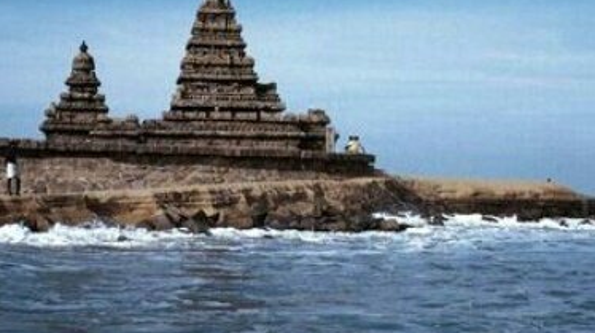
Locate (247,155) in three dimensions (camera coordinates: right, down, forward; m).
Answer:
(-1.10, -0.24, 26.47)

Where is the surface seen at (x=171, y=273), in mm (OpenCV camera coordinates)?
(-1393, 1176, 13390)

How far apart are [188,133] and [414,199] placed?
7089mm

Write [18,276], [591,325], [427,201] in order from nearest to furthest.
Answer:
[591,325] → [18,276] → [427,201]

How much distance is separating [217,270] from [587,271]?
5023 millimetres

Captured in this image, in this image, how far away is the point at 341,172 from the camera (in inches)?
1119

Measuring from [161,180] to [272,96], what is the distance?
12958 millimetres

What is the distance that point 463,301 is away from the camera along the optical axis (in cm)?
1148

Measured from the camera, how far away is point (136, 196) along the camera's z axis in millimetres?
21058

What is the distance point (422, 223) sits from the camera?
26.1m

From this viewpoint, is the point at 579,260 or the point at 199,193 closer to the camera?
the point at 579,260

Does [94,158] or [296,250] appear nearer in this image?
[296,250]

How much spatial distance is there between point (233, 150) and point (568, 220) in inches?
359

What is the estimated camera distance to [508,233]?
24.9 metres

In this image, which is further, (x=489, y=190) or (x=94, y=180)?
(x=489, y=190)

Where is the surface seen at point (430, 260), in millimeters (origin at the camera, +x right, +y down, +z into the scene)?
(1868, 1320, 16874)

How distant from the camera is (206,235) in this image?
20162 mm

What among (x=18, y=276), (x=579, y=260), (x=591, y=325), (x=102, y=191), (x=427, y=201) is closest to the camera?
(x=591, y=325)

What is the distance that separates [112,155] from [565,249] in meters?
9.49

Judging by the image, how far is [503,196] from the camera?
30.1m

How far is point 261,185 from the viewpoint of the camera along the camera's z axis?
2427 cm

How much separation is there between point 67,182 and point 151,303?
13.9 meters

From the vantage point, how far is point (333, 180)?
26782 mm
